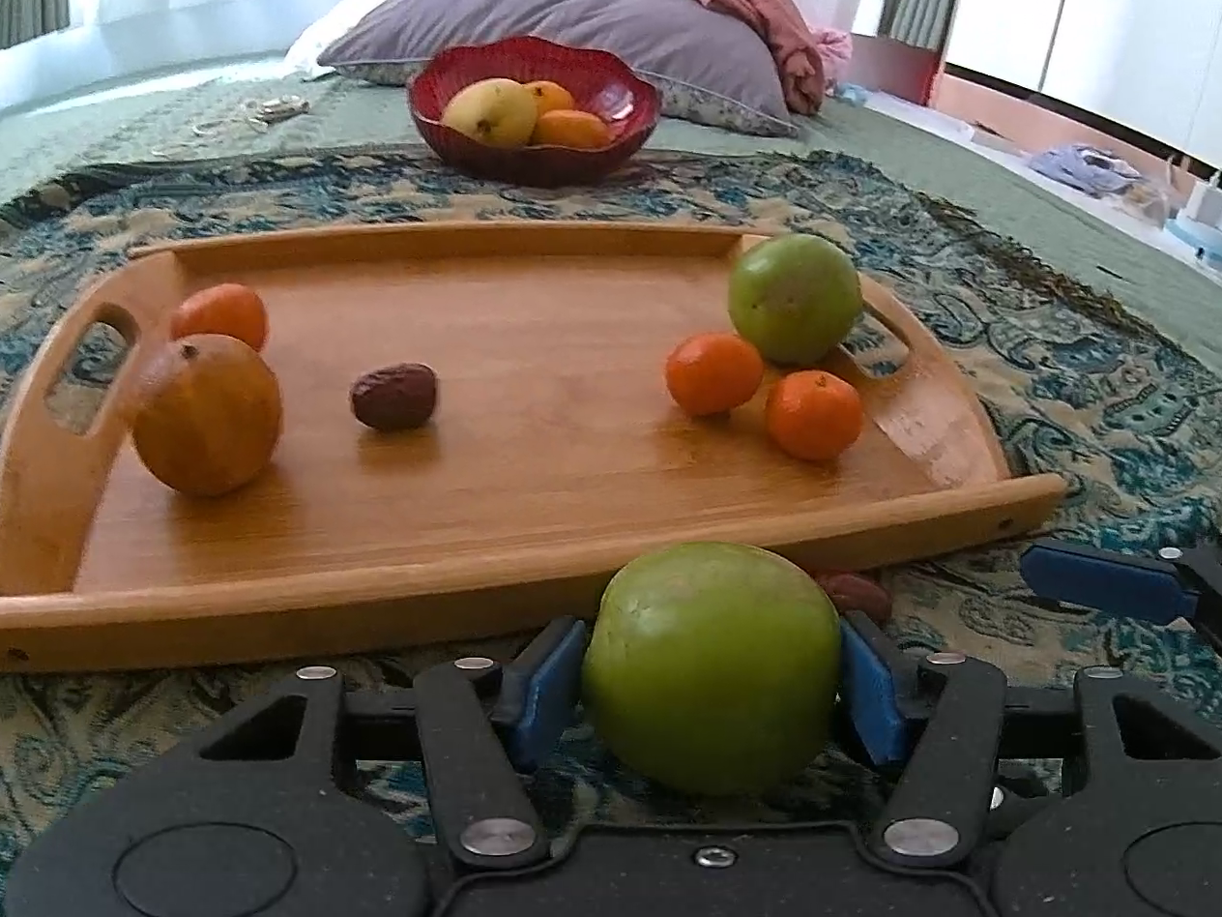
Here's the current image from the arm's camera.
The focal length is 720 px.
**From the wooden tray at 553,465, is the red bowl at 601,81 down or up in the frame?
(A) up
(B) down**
A

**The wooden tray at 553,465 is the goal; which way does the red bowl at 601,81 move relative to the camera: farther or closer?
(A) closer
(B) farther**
A

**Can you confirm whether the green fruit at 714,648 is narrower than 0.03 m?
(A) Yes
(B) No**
B

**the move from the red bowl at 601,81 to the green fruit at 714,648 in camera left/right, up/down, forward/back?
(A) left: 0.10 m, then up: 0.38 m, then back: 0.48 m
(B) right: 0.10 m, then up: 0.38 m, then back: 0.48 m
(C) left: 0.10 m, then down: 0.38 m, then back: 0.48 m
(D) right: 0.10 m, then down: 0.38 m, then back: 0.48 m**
D

